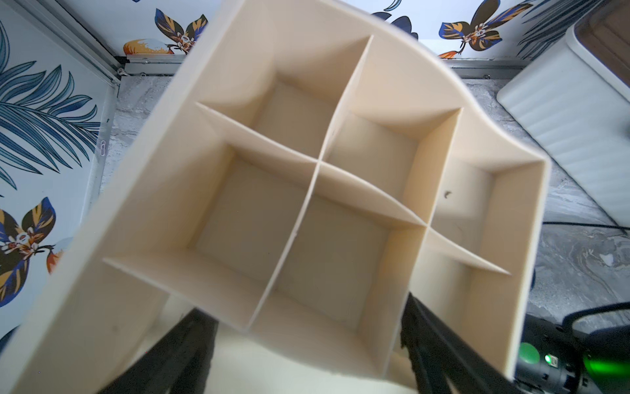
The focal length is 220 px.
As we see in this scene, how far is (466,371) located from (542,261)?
17.19 inches

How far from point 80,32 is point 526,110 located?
2.422 feet

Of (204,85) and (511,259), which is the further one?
(511,259)

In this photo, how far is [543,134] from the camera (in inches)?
14.60

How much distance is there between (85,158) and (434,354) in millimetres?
535

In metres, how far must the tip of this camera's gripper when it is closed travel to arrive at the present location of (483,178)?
0.136

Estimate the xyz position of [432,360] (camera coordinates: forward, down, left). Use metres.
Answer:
(0.079, 0.059, -0.044)

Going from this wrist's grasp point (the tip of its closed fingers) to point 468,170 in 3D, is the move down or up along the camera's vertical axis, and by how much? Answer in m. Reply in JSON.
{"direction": "up", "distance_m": 0.060}

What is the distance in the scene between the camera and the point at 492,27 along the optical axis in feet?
1.274

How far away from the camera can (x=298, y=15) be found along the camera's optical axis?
3.84 inches

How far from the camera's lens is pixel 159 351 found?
68mm

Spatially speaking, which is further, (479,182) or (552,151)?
(552,151)

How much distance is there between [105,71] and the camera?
394 millimetres

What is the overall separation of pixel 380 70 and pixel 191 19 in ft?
1.329

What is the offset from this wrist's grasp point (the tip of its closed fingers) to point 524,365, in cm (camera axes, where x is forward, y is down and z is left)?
(10.5, 10.2, -19.5)

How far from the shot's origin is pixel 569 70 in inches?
11.70

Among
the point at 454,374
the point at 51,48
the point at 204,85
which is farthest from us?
the point at 51,48

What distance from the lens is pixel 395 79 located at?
10.6 centimetres

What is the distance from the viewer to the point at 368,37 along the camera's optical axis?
95 mm

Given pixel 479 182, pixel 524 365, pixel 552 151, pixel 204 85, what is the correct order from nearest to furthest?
1. pixel 204 85
2. pixel 479 182
3. pixel 524 365
4. pixel 552 151

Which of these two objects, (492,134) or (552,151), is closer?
(492,134)

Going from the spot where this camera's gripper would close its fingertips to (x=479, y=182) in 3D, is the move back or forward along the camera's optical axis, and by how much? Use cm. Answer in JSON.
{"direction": "forward", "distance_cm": 4.9}

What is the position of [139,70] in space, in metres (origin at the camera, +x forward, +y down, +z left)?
(0.409, -0.201, 0.318)

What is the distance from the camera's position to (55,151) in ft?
1.100

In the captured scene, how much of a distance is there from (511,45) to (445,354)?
57.8 cm

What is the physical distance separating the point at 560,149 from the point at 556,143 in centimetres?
1.2

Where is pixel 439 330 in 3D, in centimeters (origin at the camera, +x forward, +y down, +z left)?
(7.6, 4.6, -4.5)
